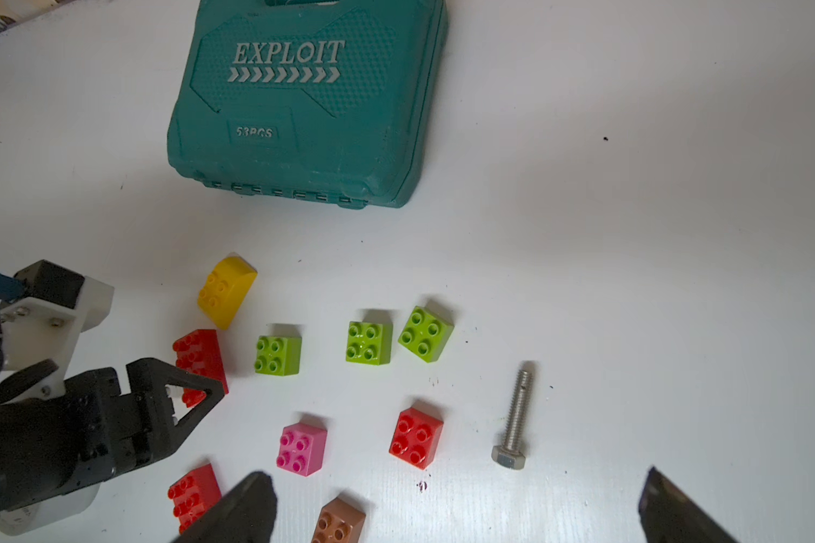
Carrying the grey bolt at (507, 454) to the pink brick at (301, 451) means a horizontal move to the left in the frame.
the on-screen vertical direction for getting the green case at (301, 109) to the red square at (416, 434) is down
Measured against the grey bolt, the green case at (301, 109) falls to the left in the image.
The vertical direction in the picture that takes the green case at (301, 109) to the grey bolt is down.
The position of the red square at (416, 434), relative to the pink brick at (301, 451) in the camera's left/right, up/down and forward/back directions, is 10.0 cm to the right, 2.5 cm up and 3.0 cm back.
